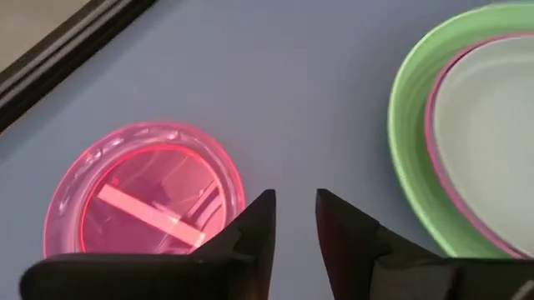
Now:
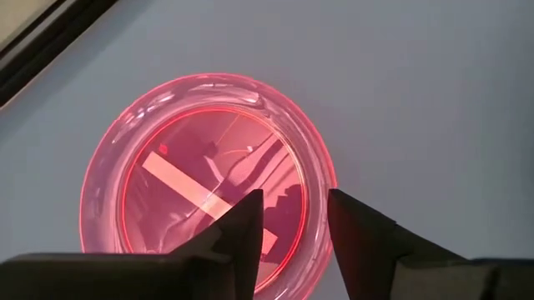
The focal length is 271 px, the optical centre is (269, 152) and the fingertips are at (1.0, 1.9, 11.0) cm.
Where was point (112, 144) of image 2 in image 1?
[74, 177]
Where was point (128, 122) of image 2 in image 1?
[88, 160]
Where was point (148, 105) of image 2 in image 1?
[103, 147]
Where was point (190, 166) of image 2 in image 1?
[141, 194]
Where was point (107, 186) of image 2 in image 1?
[69, 209]
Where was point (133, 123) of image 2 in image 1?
[92, 161]
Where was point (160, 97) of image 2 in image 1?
[112, 141]
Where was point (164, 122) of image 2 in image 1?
[117, 160]
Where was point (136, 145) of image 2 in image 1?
[94, 177]
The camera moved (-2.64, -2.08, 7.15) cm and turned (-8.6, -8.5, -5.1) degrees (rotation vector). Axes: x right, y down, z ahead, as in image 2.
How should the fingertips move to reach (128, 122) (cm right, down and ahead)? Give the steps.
Match in image 1: (88, 160)
Lens distortion: small, but there's too little parallax to triangulate reliably
Estimated depth ≈ 17.9 cm
Right of the camera = (x - centre x) × depth / focal length = (128 - 269) × 17.9 / 271 = -9.3 cm
Down from the camera = (y - centre y) × depth / focal length = (122 - 152) × 17.9 / 271 = -2.0 cm
Offset = (right, down, depth) - fingertips = (-9.3, -2.0, 17.9) - (1.0, 1.9, 11.0) = (-10.3, -3.9, 6.9) cm
If I closed now, would that point be between the fingertips? no
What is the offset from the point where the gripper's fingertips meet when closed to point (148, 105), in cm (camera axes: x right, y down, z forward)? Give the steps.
Match in image 1: (103, 147)
Lens distortion: small, but there's too little parallax to triangulate reliably
Estimated depth ≈ 18.0 cm
Right of the camera = (x - centre x) × depth / focal length = (148 - 269) × 18.0 / 271 = -8.0 cm
Down from the camera = (y - centre y) × depth / focal length = (105 - 152) × 18.0 / 271 = -3.1 cm
Offset = (right, down, depth) - fingertips = (-8.0, -3.1, 18.0) - (1.0, 1.9, 11.0) = (-9.0, -5.0, 7.0) cm
If I closed now, would that point be between the fingertips? no
